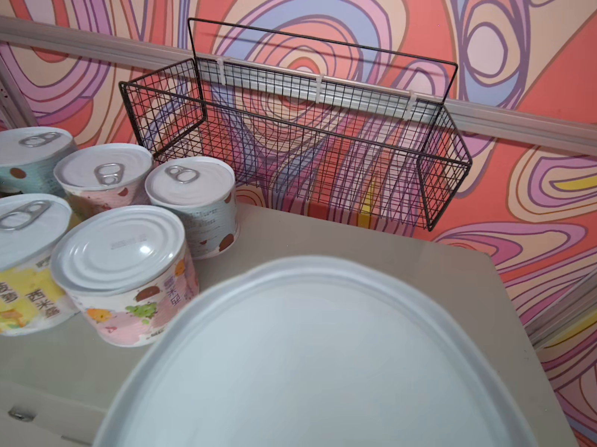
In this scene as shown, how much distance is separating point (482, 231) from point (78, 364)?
0.600 meters

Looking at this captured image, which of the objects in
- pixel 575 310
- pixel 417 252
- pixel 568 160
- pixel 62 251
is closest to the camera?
pixel 62 251

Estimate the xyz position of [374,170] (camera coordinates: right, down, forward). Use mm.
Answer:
(143, -94, 464)

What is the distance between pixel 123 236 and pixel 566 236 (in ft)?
2.190

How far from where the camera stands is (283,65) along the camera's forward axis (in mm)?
402

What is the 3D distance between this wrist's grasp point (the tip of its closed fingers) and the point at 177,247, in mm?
124

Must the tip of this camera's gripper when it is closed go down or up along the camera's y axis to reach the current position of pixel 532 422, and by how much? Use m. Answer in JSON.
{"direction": "down", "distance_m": 0.078}

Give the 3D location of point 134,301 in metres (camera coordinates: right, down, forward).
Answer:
(-0.102, 0.046, 0.162)

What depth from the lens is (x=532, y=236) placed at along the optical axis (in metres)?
0.459

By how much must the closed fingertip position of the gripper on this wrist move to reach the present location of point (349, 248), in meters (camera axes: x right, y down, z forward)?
(0.053, -0.024, 0.177)

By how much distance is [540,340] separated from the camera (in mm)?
567

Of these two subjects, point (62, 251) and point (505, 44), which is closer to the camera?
point (62, 251)

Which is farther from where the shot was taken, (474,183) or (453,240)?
(453,240)

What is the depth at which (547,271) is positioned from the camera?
19.37 inches

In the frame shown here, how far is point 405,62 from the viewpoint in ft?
1.181

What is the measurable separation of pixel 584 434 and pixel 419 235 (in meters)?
0.454

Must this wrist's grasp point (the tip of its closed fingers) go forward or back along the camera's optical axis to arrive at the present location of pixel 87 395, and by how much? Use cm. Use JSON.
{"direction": "forward", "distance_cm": 7.1}

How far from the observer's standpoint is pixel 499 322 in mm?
219

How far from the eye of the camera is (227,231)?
249mm

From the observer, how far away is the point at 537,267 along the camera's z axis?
1.617 ft

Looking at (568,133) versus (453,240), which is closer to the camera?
(568,133)

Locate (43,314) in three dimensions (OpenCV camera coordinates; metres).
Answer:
(-0.180, 0.061, 0.185)

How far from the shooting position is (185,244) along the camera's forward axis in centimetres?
18.9

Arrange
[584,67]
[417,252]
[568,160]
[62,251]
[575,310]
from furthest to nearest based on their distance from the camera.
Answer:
[575,310], [568,160], [584,67], [417,252], [62,251]

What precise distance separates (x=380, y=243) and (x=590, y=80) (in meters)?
0.356

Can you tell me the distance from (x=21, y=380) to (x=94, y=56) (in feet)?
1.507

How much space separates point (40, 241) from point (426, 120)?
1.381 ft
